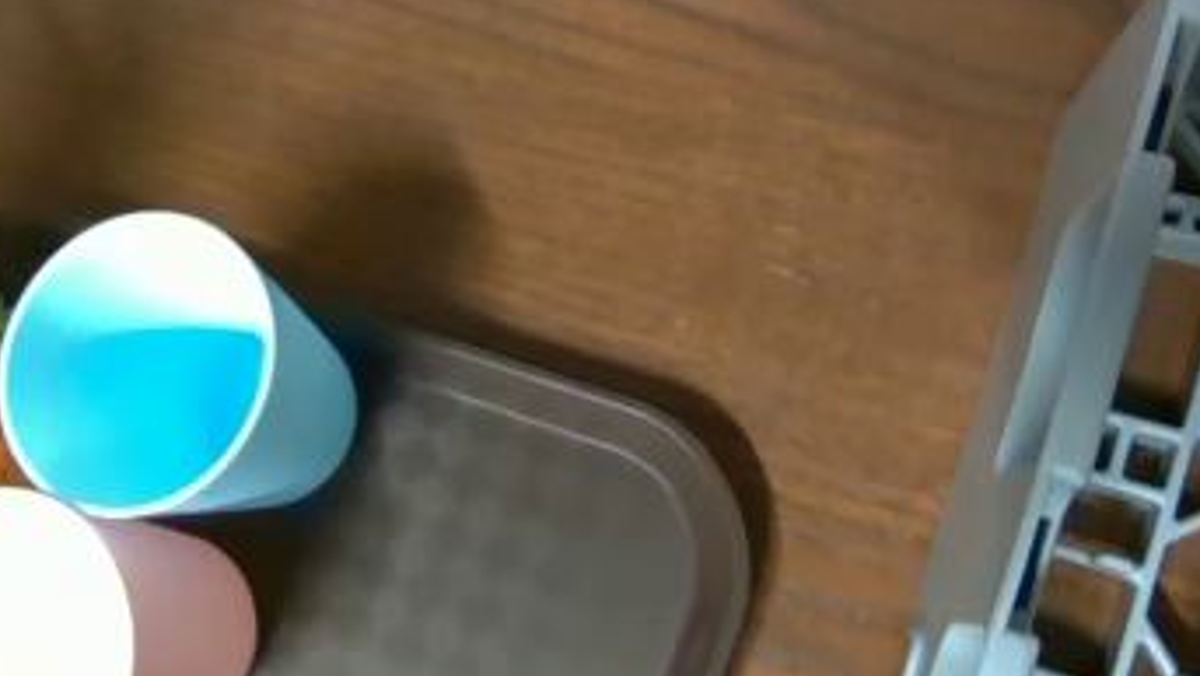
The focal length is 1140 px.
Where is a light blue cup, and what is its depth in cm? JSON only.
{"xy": [176, 383], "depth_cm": 33.5}
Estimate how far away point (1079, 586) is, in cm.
28.6
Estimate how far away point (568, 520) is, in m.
0.328
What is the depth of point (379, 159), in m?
0.371
